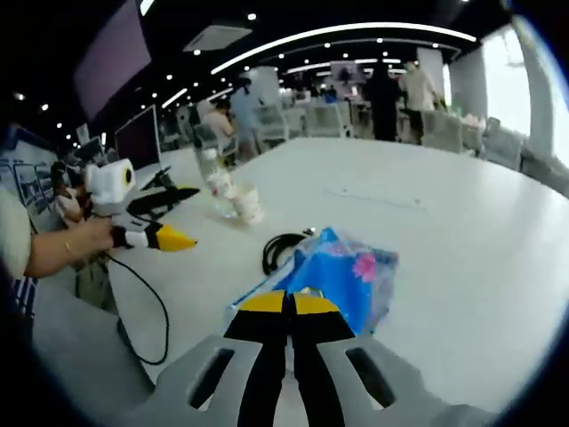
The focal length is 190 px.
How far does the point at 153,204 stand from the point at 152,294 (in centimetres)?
19.1

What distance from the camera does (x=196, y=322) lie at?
0.230 metres

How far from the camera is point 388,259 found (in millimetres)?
248

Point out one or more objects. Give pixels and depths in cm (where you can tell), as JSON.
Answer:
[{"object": "blue bag", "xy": [342, 276], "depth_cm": 15.2}, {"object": "white table", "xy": [462, 249]}]

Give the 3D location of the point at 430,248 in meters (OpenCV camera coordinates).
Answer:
(0.259, 0.071, 0.266)

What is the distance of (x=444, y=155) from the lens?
62.1cm

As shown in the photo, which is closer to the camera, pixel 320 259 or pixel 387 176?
pixel 320 259

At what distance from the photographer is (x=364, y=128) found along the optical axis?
270.0cm

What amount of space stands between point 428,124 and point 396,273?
1.770 meters

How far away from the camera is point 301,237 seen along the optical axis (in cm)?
34.5

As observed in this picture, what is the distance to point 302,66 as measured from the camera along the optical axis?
437.1cm

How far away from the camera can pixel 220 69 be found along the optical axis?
3785 millimetres

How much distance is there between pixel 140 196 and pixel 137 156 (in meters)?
0.527

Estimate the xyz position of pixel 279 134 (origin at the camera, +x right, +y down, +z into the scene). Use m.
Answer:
(-0.114, -1.003, 2.383)

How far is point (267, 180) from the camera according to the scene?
632 millimetres

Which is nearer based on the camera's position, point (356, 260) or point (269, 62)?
point (356, 260)

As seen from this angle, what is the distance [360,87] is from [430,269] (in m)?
3.293

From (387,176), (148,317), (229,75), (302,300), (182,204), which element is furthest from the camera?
(229,75)
